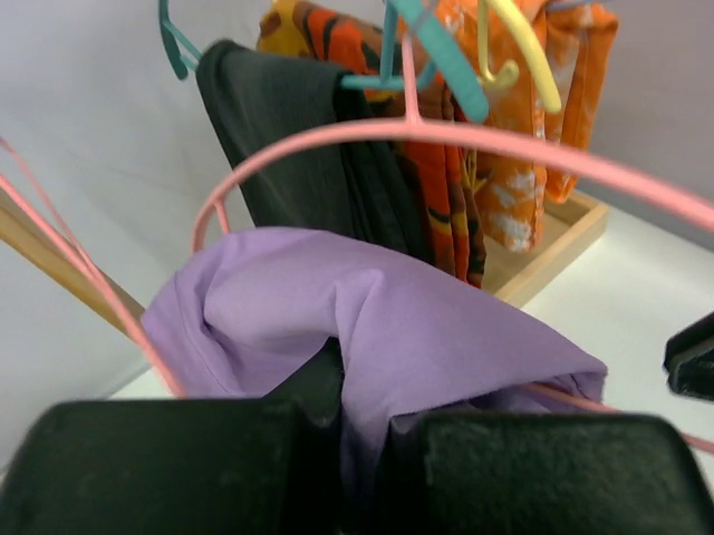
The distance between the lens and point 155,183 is 59.0 cm.
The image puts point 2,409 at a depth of 63.1 cm.
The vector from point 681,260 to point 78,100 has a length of 77.5 cm.
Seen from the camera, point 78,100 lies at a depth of 49.7 cm.
